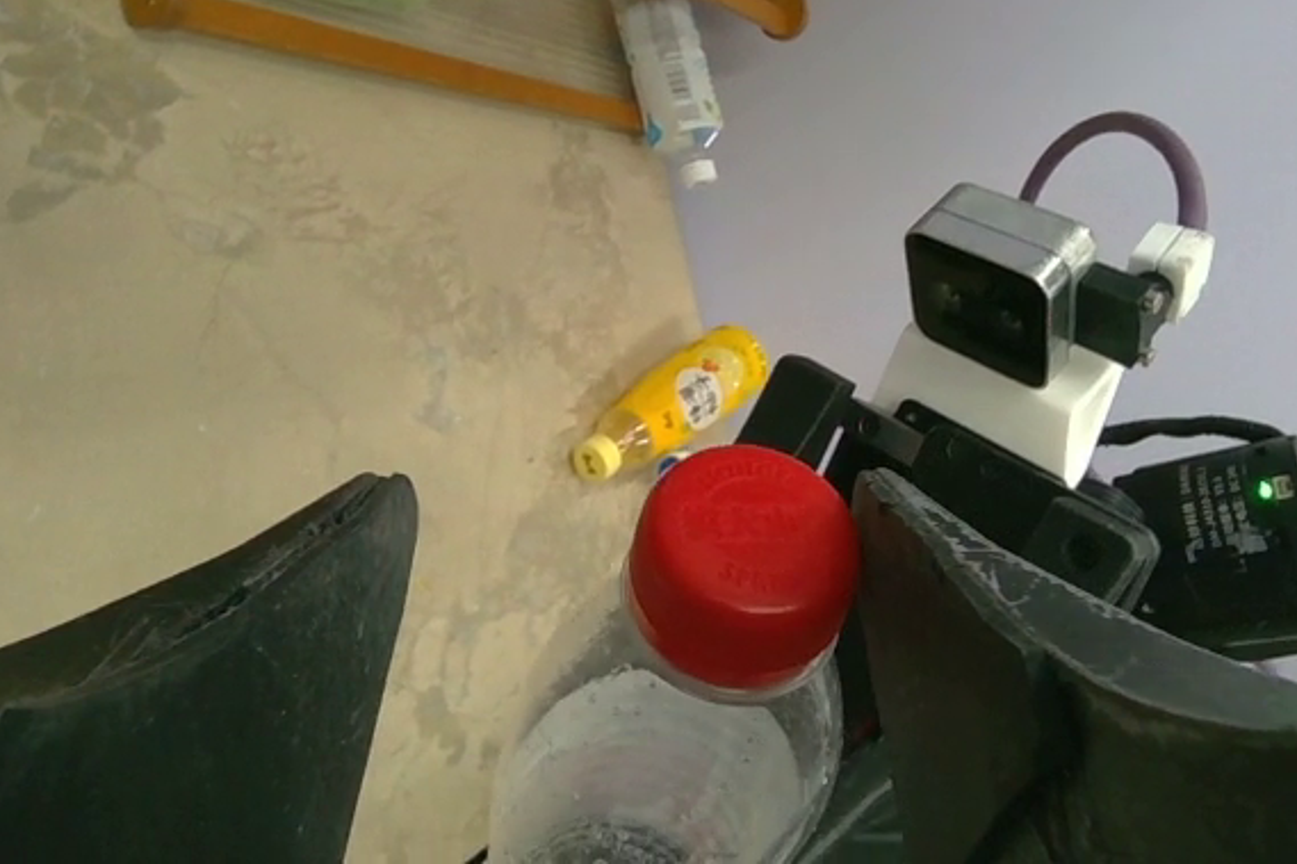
> Imagine the robot picked up the yellow bottle near [703, 384] and placed it at the red-capped bottle near [669, 762]. Would it have moved the object closer to the camera or farther from the camera?
closer
> Assuming the yellow bottle near [703, 384] stays put, should the red-capped bottle near [669, 762] be carried down or up in the picture to reach it?
up
> Is the red cap near [741, 566] less than 2 cm wide?
no
> From the camera's viewpoint, does the yellow cap near [596, 454] sit closer or farther than the red-capped bottle near [669, 762]?
farther
> What should the robot do to move the red-capped bottle near [669, 762] to where the red cap near [741, 566] is? Give the distances along the camera's left/right, up/down and forward/back. Use centimetres.
right by 1.0, up by 3.9, back by 2.8
